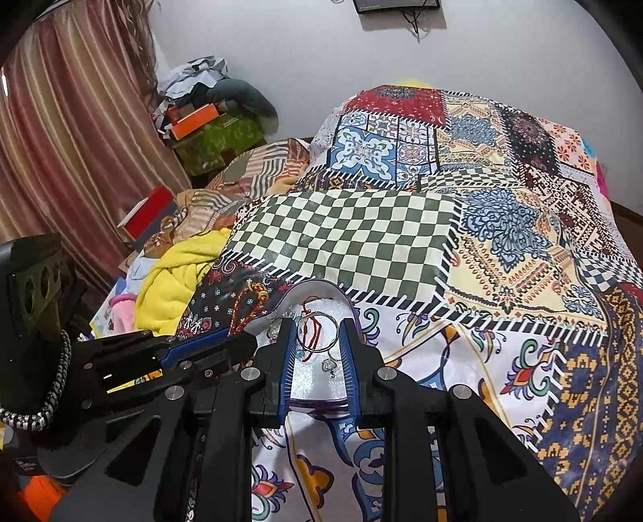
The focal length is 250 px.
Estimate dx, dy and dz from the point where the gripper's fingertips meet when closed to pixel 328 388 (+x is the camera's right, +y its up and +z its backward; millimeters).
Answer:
(8, -39, -10)

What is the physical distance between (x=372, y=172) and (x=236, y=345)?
374 millimetres

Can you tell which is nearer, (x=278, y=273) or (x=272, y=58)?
(x=278, y=273)

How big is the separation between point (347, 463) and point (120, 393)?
0.14 meters

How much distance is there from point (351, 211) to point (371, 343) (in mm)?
138

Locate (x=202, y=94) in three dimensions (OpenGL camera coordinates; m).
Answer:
(-0.632, 0.974, -1.064)

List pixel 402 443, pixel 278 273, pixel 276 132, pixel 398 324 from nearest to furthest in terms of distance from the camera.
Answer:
pixel 402 443
pixel 398 324
pixel 278 273
pixel 276 132

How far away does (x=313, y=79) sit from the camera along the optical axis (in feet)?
3.69

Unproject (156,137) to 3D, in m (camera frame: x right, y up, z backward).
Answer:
(-1.058, 0.863, -1.268)

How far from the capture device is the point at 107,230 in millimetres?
1157

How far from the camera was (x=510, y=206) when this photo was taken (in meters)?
0.19

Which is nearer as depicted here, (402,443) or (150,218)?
(402,443)

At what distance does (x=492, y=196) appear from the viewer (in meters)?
0.21

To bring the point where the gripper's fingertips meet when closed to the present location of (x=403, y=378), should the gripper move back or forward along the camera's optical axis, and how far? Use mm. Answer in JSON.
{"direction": "back", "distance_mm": 54}

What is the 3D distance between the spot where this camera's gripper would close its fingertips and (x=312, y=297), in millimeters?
70

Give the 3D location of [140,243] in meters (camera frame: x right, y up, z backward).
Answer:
(-0.755, 0.095, -0.891)

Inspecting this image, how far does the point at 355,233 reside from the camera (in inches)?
9.17

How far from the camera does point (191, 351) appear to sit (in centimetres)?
12.4

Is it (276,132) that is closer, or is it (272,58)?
(272,58)

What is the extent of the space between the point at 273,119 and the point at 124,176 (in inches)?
42.41

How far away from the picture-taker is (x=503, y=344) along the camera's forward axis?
0.12 meters

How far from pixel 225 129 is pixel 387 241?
142.4cm

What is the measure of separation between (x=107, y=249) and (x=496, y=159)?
6.048 ft

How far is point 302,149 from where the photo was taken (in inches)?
32.92

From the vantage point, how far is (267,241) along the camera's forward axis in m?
0.27

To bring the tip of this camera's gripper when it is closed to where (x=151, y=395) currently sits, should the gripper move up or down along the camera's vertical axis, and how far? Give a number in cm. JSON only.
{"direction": "down", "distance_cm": 2.3}

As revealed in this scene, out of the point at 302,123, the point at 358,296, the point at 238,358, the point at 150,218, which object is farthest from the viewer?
the point at 302,123
